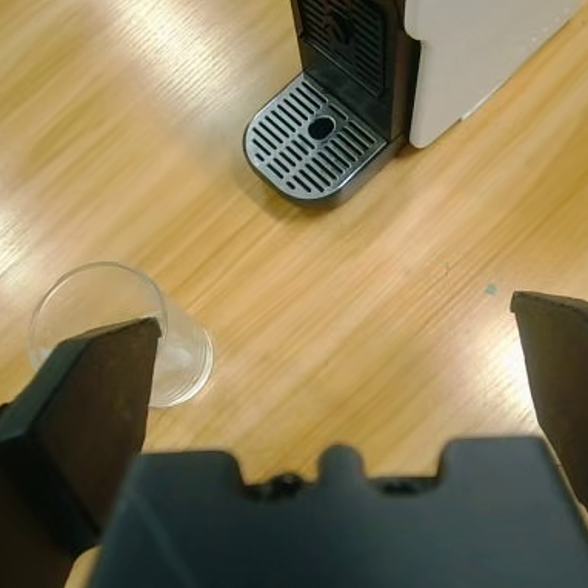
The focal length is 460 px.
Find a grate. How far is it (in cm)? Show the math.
Position in the image: (308, 143)
Edges: (270, 181), (344, 107)
Size in pixels = sqrt((344 - 270)^2 + (181 - 107)^2) = 105 px
Physical size: about 7.3 cm
Depth = focal length * physical size / size in pixels = 460 * 7.3 / 105 = 32.0 cm
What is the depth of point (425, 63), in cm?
25.1
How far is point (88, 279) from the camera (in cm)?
24.4
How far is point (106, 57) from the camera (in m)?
0.368
